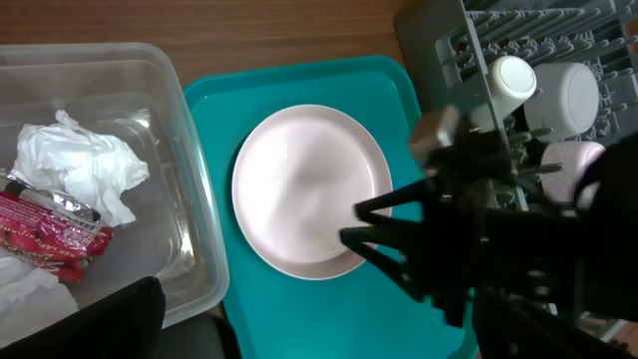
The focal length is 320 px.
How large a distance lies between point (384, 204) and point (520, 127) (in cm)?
32.8

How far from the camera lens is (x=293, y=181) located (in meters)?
0.352

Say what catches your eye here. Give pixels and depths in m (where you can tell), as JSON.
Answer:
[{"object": "clear tub", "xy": [101, 74]}, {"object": "red shiny wrapper", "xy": [50, 234], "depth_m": 0.229}]

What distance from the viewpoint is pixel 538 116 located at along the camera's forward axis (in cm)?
44.5

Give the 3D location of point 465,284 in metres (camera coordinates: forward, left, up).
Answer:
(0.208, -0.093, -0.067)

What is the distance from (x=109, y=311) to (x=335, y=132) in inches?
12.68

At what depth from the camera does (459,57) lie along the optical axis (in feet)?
1.268

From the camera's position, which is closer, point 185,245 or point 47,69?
point 47,69

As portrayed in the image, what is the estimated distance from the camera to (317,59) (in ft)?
1.293

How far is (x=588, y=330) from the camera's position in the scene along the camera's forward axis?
42.2 cm

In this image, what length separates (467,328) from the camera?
42.7cm

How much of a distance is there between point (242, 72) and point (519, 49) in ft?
1.346

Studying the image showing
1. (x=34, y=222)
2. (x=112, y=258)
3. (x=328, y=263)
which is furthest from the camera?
(x=328, y=263)

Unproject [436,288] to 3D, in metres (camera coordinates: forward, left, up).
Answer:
(0.218, -0.078, -0.073)

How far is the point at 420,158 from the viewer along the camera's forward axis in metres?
0.191

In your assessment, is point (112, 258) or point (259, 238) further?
point (259, 238)

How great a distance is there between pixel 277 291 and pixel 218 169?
0.457 feet

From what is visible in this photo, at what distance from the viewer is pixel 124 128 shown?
29.2 centimetres
